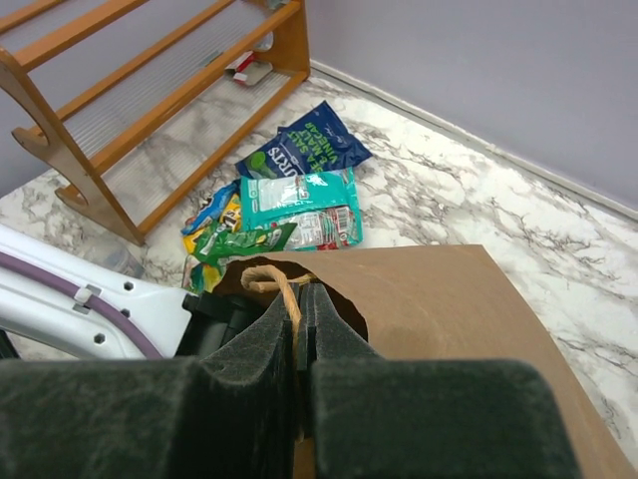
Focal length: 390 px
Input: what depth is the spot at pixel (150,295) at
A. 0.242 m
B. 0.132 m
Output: A.
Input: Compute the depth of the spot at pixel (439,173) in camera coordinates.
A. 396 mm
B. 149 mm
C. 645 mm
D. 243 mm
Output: C.
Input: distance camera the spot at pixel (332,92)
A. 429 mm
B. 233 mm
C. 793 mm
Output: C.
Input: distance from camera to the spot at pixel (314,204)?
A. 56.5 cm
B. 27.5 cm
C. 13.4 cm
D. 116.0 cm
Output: A.
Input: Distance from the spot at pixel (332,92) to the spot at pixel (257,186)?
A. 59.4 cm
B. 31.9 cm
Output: B.
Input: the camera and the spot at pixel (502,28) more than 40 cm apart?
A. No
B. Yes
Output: B.
